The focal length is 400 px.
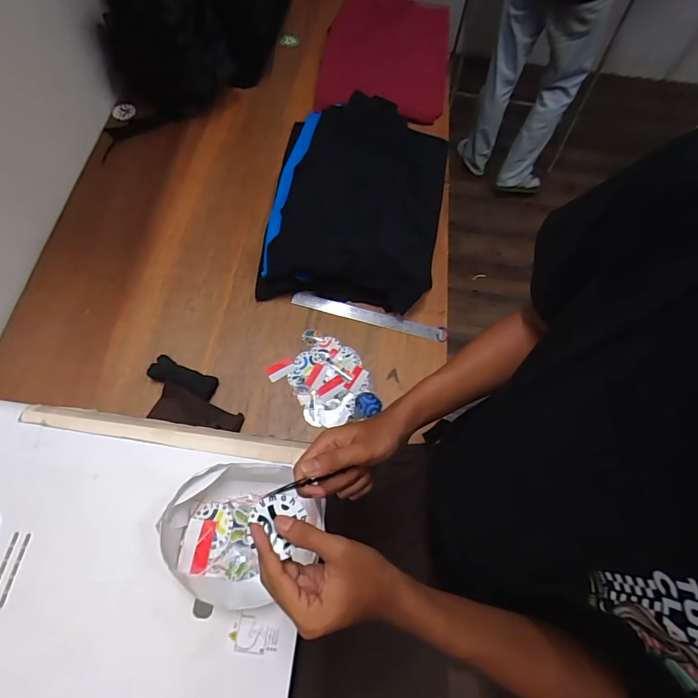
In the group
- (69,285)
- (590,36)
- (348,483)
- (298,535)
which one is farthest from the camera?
(590,36)

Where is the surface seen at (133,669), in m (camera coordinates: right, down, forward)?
(-0.256, 0.382, 0.472)

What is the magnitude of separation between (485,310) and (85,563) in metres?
1.687

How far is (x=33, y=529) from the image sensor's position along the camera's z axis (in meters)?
0.516

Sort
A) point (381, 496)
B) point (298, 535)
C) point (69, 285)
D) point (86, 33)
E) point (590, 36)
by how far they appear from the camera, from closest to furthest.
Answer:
point (298, 535), point (381, 496), point (69, 285), point (86, 33), point (590, 36)

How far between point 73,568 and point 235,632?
22.1cm

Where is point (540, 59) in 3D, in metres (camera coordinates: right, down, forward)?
(0.994, -1.501, 2.056)

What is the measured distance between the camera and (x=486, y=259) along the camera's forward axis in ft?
6.318

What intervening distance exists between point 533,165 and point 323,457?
84.61 inches

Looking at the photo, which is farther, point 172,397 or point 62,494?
point 172,397

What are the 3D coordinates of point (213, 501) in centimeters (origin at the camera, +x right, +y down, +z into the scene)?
(-18.3, 20.7, 53.6)

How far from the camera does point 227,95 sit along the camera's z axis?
1.066 m

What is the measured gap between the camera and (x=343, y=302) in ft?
2.818

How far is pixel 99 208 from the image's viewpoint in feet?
2.843

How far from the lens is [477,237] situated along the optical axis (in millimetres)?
1942

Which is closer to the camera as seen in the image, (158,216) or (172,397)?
(172,397)

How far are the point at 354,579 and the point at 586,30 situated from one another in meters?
2.154

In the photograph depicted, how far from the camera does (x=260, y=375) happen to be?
2.597 ft

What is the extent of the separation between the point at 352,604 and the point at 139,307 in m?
0.727

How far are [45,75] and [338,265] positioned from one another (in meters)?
0.723

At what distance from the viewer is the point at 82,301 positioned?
81.4 cm

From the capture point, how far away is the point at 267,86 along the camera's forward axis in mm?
1161

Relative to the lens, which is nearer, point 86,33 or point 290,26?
point 86,33
